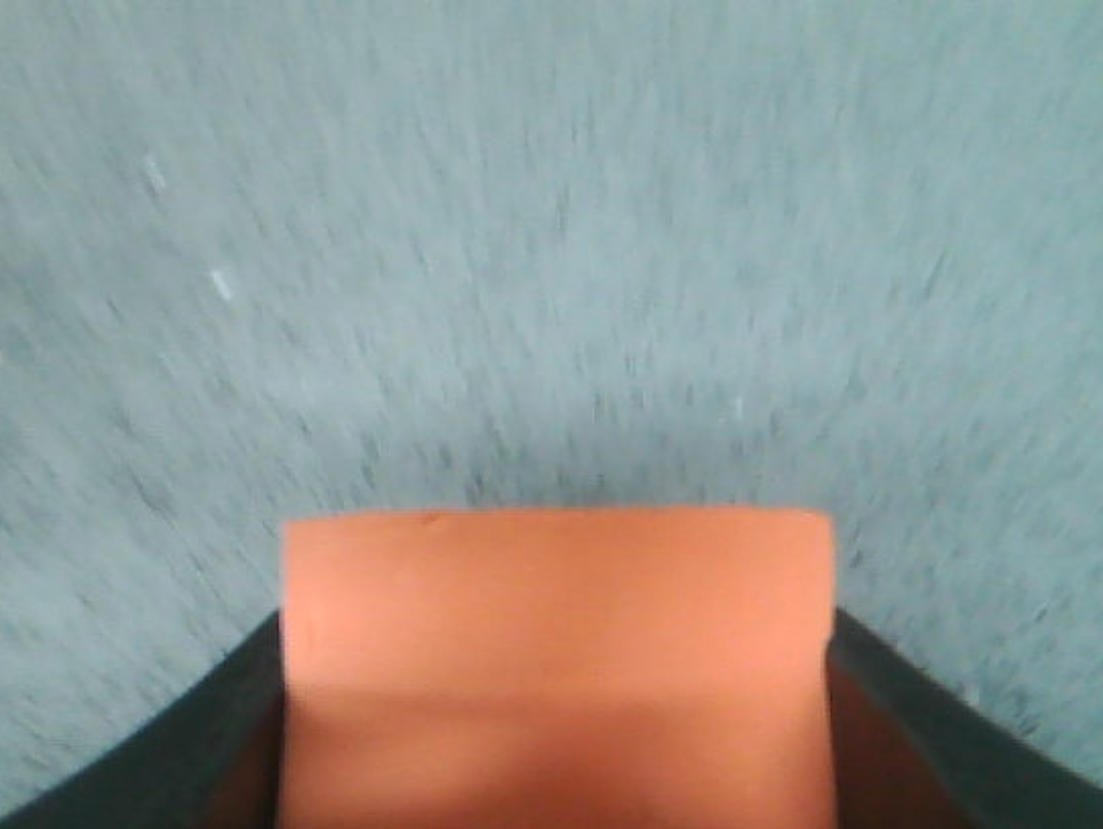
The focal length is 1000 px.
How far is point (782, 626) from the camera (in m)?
0.102
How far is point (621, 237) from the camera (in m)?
0.244
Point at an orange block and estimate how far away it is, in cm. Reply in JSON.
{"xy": [558, 742], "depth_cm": 9.8}
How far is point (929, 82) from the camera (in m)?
0.272
